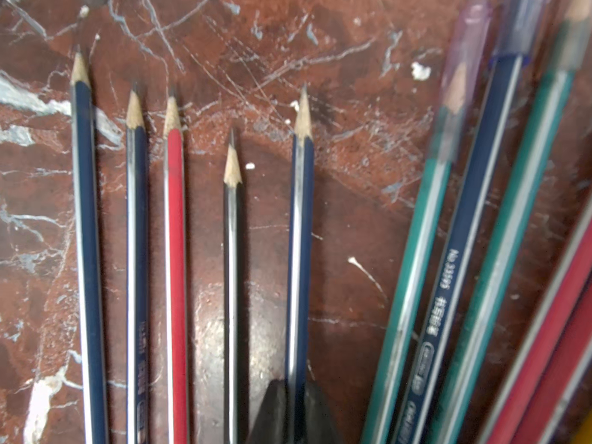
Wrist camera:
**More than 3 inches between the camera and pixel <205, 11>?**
yes

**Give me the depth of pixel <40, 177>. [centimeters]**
around 12.3 centimeters

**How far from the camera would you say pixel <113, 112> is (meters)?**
around 0.117 meters

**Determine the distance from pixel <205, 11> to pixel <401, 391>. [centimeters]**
around 14.5 centimeters

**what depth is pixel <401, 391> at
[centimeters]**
around 9.4 centimeters

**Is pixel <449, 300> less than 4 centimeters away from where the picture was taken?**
no

